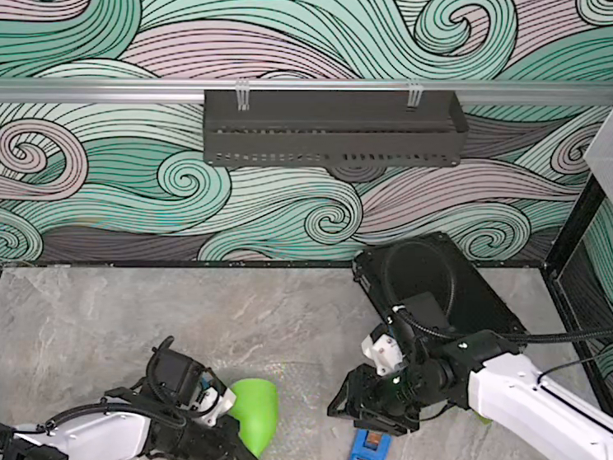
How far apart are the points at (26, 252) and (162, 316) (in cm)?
34.3
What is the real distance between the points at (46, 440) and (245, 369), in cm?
57.2
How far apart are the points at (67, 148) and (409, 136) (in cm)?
59.8
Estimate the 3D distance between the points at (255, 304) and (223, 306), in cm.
6.3
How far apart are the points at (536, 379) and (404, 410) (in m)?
0.198
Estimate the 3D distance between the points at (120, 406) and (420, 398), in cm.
35.6
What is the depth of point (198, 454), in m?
0.801
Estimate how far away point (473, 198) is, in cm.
117.2
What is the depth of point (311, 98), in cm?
97.7
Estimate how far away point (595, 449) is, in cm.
49.5
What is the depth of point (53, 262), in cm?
127.6
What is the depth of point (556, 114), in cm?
102.8
